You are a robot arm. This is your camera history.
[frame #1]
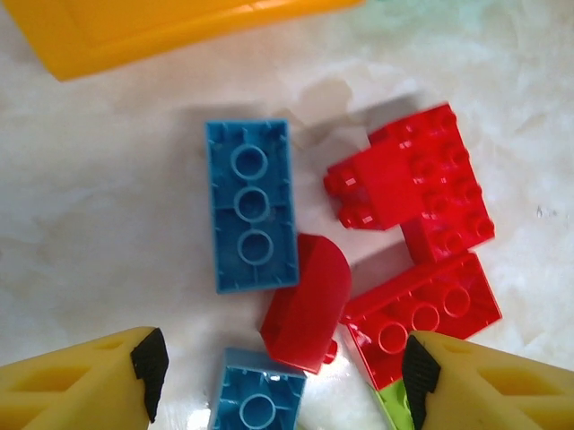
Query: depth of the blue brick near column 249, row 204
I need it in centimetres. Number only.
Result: 13
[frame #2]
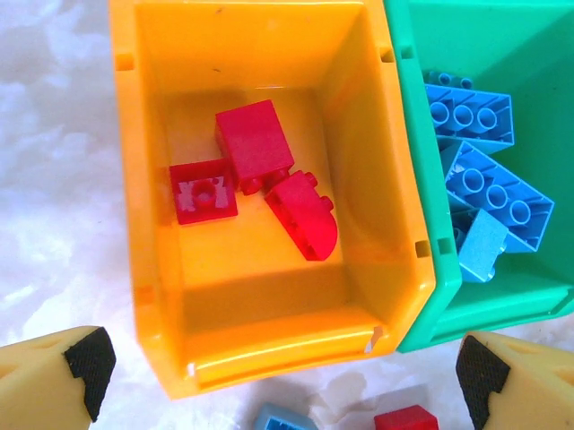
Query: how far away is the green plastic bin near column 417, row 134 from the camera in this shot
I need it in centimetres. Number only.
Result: 15
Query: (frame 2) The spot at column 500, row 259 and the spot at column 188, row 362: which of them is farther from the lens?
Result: spot at column 500, row 259
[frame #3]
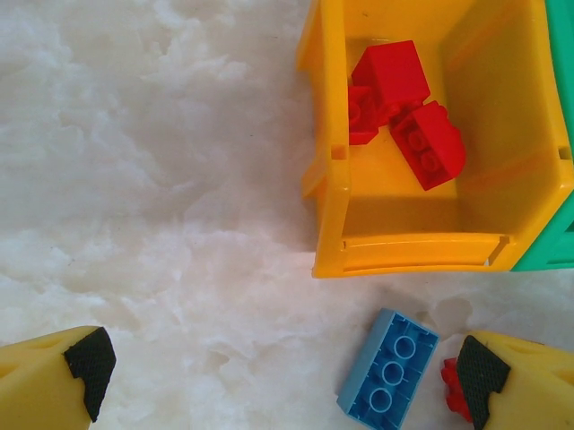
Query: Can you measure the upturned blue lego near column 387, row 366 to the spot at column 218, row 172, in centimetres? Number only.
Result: 16
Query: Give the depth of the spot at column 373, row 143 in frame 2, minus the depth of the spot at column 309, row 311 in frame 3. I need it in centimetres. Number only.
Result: -5
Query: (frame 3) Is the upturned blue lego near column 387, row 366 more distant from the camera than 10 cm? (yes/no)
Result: yes
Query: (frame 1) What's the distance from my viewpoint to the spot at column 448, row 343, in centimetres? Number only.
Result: 8
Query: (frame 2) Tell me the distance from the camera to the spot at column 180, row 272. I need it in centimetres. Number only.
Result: 20
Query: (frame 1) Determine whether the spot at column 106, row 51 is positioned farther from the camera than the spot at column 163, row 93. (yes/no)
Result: no
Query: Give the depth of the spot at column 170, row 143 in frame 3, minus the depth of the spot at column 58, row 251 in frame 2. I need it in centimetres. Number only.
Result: 3
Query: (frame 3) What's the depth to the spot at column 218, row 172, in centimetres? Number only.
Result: 23
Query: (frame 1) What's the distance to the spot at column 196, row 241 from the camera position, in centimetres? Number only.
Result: 15
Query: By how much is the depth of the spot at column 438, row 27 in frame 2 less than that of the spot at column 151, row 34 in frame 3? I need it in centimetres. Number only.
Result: 5
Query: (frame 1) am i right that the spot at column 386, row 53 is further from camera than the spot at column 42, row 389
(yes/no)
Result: yes
